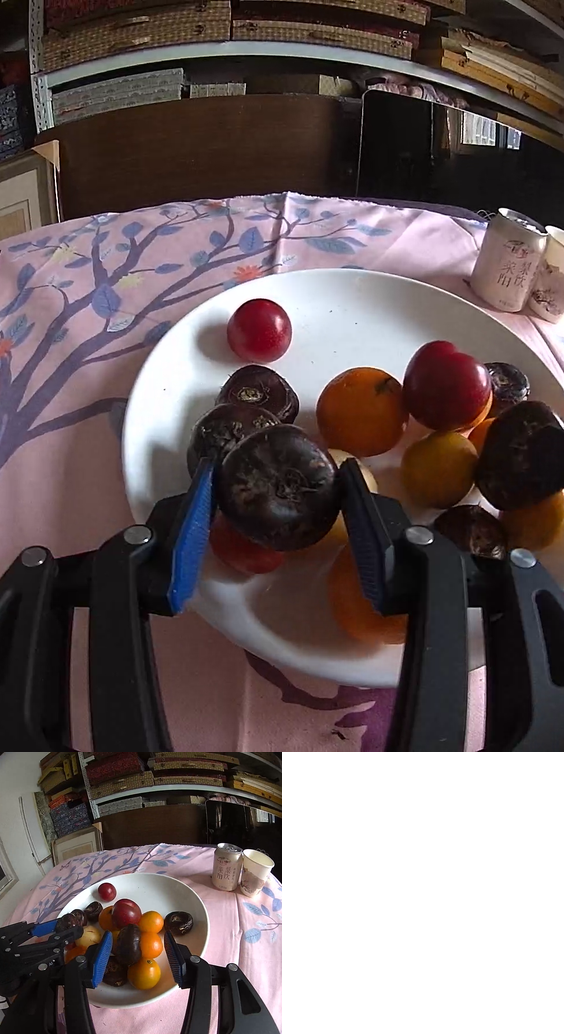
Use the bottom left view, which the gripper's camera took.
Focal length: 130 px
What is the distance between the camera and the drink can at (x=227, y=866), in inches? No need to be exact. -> Around 8 in.
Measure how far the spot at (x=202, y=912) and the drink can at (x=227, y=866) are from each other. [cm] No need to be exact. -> About 11 cm apart.
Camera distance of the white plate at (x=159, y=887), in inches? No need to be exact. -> Looks like 10 in.
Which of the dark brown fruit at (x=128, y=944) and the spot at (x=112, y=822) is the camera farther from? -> That would be the spot at (x=112, y=822).
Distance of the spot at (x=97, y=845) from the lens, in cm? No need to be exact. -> That's 107 cm.
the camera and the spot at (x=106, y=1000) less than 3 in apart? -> no
